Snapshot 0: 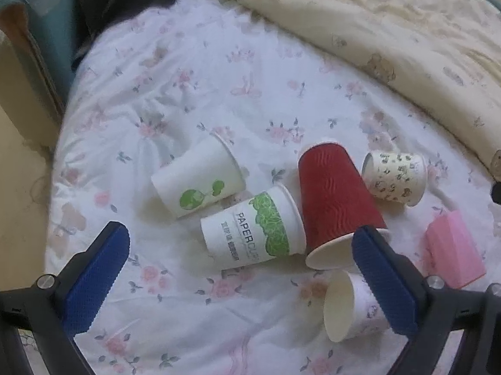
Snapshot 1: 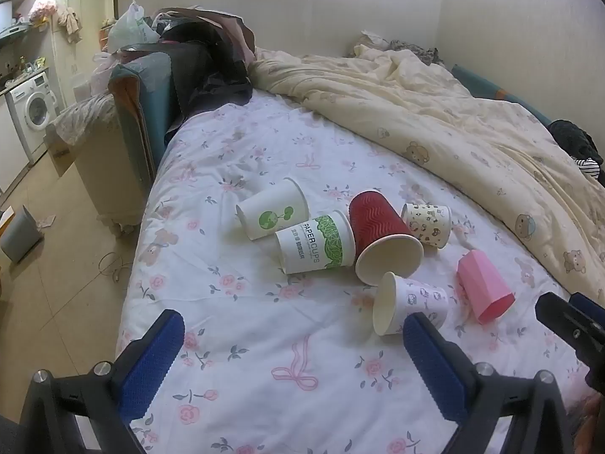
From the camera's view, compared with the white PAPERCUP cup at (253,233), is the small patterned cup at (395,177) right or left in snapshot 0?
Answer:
Right
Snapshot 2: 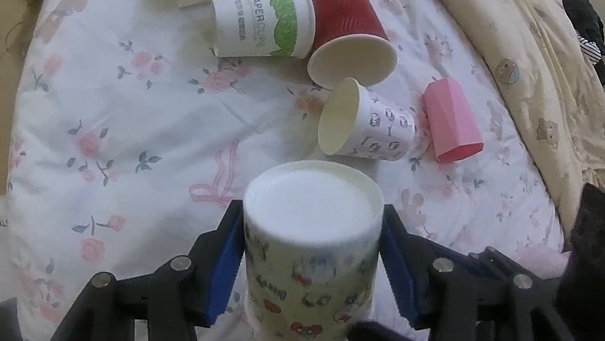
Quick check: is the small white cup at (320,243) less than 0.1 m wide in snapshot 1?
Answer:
Yes
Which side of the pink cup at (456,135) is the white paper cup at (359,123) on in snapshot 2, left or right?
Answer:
Left
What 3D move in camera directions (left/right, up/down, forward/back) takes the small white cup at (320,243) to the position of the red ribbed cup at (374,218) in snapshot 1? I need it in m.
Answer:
Right: 0.070 m / up: 0.031 m / forward: 0.019 m
